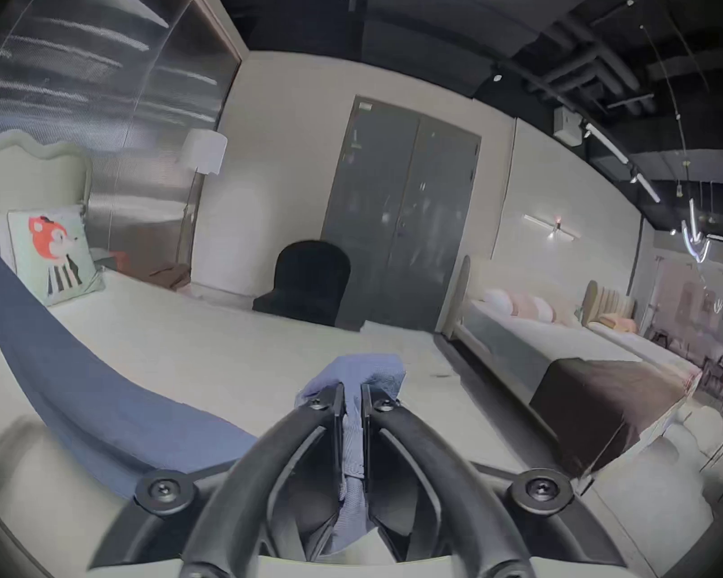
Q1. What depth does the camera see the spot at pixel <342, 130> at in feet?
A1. The picture puts the spot at pixel <342, 130> at a depth of 7.2 ft.

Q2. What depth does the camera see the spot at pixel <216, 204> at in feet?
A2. The picture puts the spot at pixel <216, 204> at a depth of 7.2 ft.

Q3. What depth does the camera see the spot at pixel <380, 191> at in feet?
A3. The picture puts the spot at pixel <380, 191> at a depth of 7.8 ft.

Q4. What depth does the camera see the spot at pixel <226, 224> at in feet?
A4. The picture puts the spot at pixel <226, 224> at a depth of 7.4 ft.

